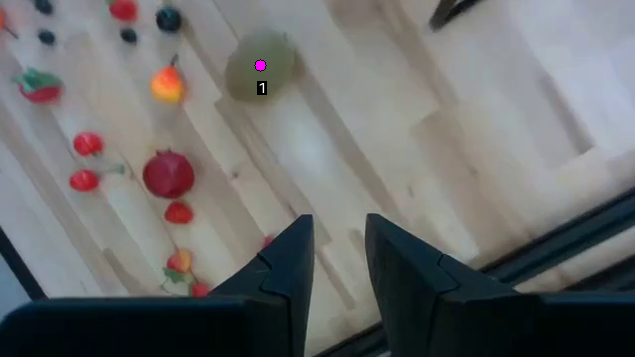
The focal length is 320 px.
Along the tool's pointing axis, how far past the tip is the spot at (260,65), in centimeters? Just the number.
19.3
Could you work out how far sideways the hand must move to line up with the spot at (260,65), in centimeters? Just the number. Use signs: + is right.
-5.7
